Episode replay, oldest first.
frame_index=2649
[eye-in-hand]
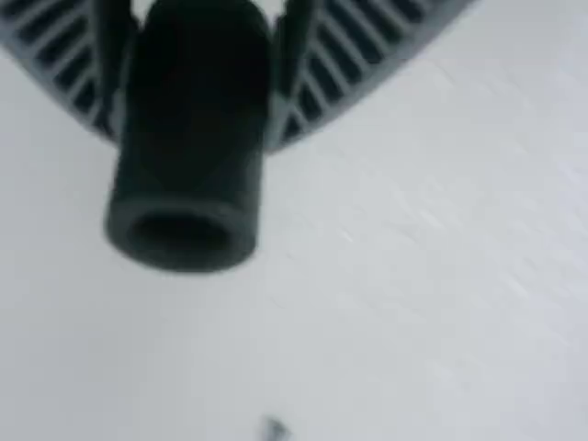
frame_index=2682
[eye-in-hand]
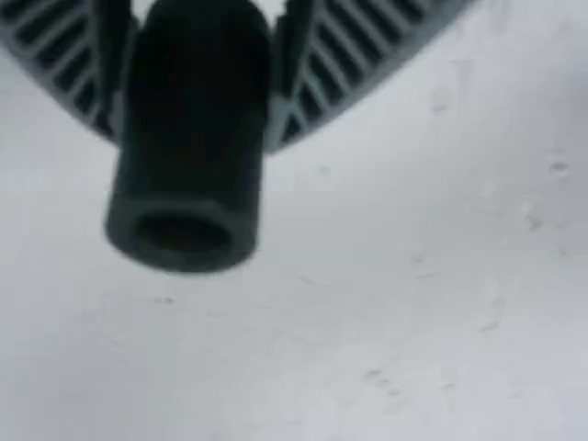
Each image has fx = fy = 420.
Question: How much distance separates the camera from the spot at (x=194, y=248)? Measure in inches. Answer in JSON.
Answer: {"value_in": 2.4}

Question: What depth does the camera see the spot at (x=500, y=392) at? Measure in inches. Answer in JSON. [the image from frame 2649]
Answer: {"value_in": 9.5}

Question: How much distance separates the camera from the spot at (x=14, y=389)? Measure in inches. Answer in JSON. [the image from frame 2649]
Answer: {"value_in": 9.4}

